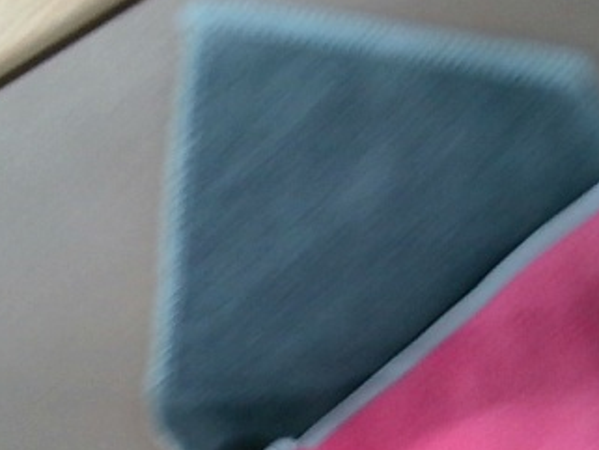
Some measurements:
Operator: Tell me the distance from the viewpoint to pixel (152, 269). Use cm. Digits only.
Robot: 22.0
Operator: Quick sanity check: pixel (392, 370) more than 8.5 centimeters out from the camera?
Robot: Yes
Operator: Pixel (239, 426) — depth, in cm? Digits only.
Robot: 22.7
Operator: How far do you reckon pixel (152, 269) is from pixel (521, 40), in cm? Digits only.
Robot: 12.5
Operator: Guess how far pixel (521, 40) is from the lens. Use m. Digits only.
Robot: 0.197
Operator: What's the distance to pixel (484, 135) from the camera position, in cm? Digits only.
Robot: 20.2
